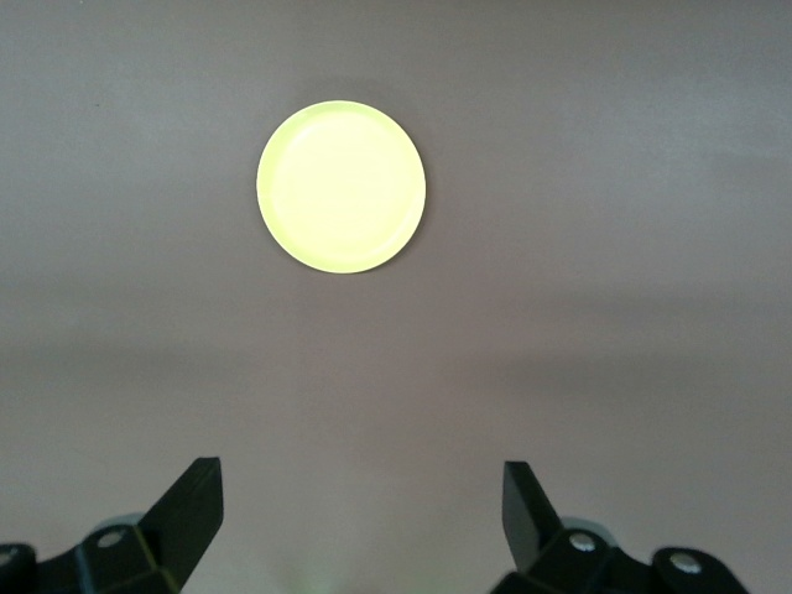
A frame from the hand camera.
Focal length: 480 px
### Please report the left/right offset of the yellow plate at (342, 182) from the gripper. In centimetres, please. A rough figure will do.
5 centimetres left, more or less.

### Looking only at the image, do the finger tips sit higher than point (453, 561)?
Yes.

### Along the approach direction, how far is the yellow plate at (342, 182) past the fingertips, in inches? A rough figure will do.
Approximately 16 inches.

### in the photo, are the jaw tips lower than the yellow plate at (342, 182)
Yes.

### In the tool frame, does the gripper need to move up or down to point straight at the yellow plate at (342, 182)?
Go up.

